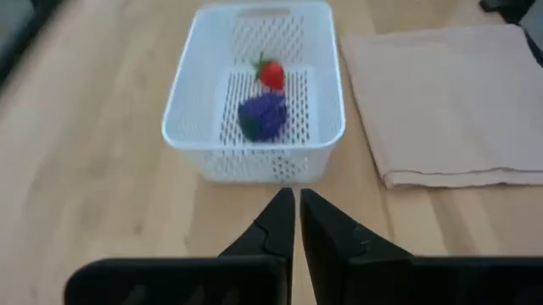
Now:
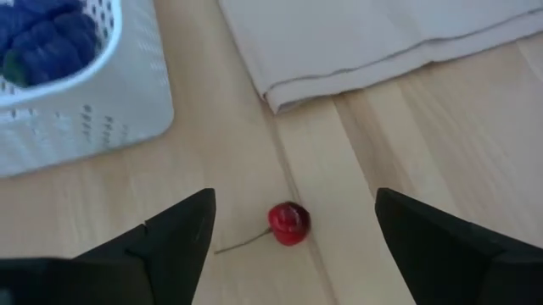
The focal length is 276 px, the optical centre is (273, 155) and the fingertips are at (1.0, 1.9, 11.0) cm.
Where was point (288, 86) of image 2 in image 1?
[401, 174]
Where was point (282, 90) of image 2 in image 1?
[397, 175]
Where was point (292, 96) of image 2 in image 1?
[403, 180]
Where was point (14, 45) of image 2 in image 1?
[263, 118]
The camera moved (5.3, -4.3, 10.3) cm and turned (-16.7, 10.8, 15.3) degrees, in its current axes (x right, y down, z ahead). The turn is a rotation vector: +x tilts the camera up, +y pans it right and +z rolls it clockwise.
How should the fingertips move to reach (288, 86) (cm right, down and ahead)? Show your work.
Same point in image 1: (401, 174)
Lens distortion: small
With the camera's turn undone = (401, 174) rotated by (16.7, -10.8, -15.3) degrees = (336, 67)
Parallax in x = 336 - 288 = 48 px
Pixels from centre = 336 - 273 = 63 px
Depth = (focal length * move right - pixels from centre * move ahead) / parallax = (276 * 5.3 - 63 * 10.3) / 48 = (1462.8 - 648.9) / 48 = 813.9 / 48 = 17.0 cm
Right of the camera = (x - centre x) * depth / focal length = (288 - 273) * 17.0 / 276 = 0.9 cm
Down from the camera = (y - centre y) * depth / focal length = (86 - 155) * 17.0 / 276 = -4.2 cm
Offset = (right, down, depth) - fingertips = (0.9, -4.2, 17.0) - (1.0, 1.9, 11.0) = (-0.1, -6.1, 6.0) cm
Would closing now pinch that exact spot? no
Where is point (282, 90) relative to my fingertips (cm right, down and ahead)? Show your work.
Same point in image 1: (397, 175)
Lens distortion: small
With the camera's turn undone = (397, 175) rotated by (16.7, -10.8, -15.3) degrees = (333, 69)
Parallax in x = 333 - 282 = 51 px
Pixels from centre = 333 - 273 = 60 px
Depth = (focal length * move right - pixels from centre * move ahead) / parallax = (276 * 5.3 - 60 * 10.3) / 51 = (1462.8 - 618) / 51 = 844.8 / 51 = 16.6 cm
Right of the camera = (x - centre x) * depth / focal length = (282 - 273) * 16.6 / 276 = 0.5 cm
Down from the camera = (y - centre y) * depth / focal length = (90 - 155) * 16.6 / 276 = -3.9 cm
Offset = (right, down, depth) - fingertips = (0.5, -3.9, 16.6) - (1.0, 1.9, 11.0) = (-0.5, -5.8, 5.6) cm
Would closing now pinch that exact spot? no
